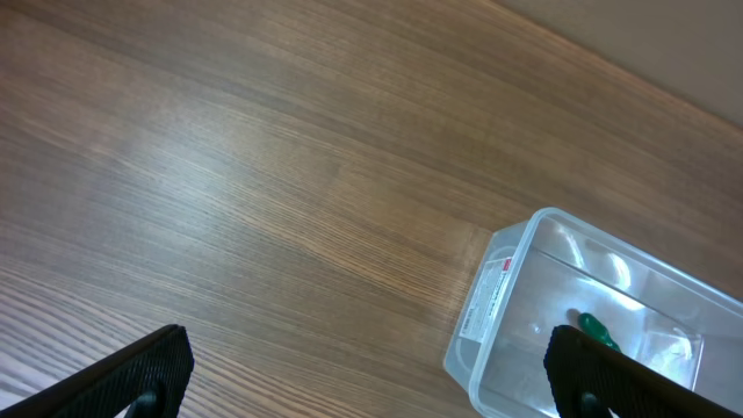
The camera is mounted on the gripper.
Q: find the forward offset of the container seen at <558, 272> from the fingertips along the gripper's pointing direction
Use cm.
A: 28.3cm
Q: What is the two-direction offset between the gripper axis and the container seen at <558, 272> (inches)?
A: Right by 8.3in, then down by 7.0in
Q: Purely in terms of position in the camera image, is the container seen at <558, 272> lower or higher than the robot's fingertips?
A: Higher
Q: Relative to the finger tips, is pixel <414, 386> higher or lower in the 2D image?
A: Lower
